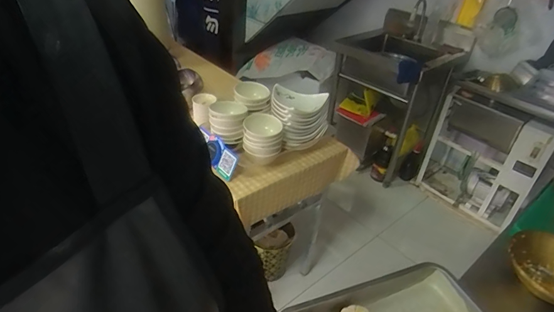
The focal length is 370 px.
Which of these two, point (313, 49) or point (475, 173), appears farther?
point (313, 49)

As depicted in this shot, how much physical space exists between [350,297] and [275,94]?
2.521 ft

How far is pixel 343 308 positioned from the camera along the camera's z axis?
2.244 feet

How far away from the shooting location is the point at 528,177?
188.4cm

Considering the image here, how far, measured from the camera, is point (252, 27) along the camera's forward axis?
8.261 feet

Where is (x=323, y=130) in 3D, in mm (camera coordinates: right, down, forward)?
(160, -87, 1273)

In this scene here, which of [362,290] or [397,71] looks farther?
[397,71]

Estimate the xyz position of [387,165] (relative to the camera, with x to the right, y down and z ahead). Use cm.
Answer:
(69.1, 5.7, 232.2)

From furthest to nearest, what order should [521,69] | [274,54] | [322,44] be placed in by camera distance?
[274,54], [322,44], [521,69]

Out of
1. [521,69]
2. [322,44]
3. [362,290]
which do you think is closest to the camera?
[362,290]

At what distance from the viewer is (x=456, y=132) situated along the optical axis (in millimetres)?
2141

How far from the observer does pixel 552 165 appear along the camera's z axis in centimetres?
175.4

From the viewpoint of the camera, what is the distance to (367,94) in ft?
7.312

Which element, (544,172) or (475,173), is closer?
(544,172)

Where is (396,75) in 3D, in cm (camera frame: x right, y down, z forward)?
(63.0, -42.5, 196.1)

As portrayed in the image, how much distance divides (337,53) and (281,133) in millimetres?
1161

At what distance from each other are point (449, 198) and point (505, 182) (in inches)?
12.97

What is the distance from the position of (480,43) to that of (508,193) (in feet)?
3.160

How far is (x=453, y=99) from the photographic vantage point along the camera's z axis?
2.124 metres

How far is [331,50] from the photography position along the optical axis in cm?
230.0

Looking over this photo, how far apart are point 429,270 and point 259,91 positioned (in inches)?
31.10

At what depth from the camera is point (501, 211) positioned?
206.2 cm

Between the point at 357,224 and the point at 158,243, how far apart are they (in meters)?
2.123
